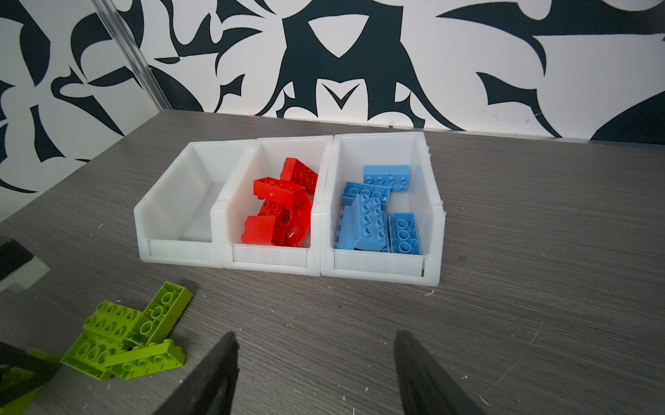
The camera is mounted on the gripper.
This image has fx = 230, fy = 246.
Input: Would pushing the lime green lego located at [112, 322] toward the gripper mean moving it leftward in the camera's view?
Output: no
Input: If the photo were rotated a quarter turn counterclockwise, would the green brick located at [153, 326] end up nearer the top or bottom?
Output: bottom
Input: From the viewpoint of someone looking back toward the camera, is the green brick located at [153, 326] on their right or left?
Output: right
